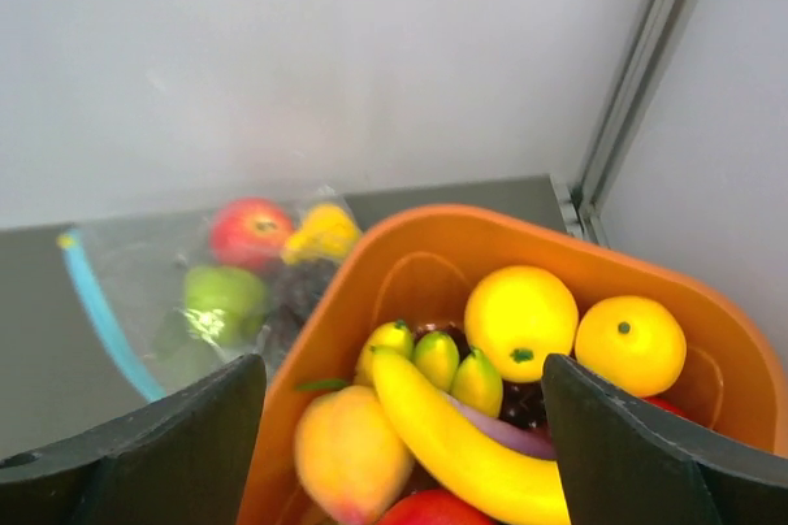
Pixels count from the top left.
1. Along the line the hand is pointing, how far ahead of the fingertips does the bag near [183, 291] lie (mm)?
It's 207 millimetres.
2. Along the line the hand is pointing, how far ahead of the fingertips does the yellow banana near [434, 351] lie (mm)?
It's 98 millimetres.
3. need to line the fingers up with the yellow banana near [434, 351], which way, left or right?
My answer: right.
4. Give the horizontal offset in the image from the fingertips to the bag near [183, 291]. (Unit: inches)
For the bag near [183, 291]: 7.8 inches left.
